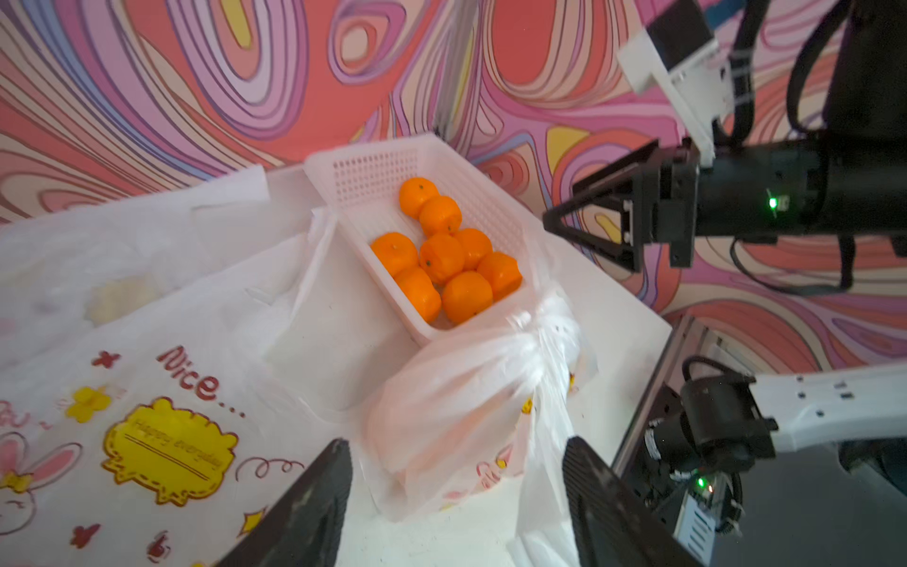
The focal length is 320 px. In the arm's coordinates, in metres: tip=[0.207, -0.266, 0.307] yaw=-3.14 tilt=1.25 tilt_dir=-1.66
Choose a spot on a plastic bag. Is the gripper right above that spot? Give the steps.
Plastic bag: at (156, 447)
Going straight down, the gripper lands at: (369, 556)
Offset right in the picture: about -0.212 m
Offset up in the picture: about 0.069 m
Picture right, in the arm's axes = (cos(yaw), sin(yaw)) = (cos(-3.14), sin(-3.14)) = (-1.000, -0.002)
Picture up, in the arm's axes = (-sin(yaw), cos(yaw)) = (0.002, -1.000)
Move = offset right * picture right + offset up * picture up = -0.212 * (-1.000, -0.002) + 0.069 * (0.002, -1.000) = (0.212, -0.069) m
Goal = tip + move = (0.207, -0.266) + (0.212, -0.069) = (0.419, -0.335) m
Length of the move = sqrt(0.212^2 + (-0.069)^2) = 0.223 m
Lined up (within 0.02 m)? 0.223 >= 0.02, so no
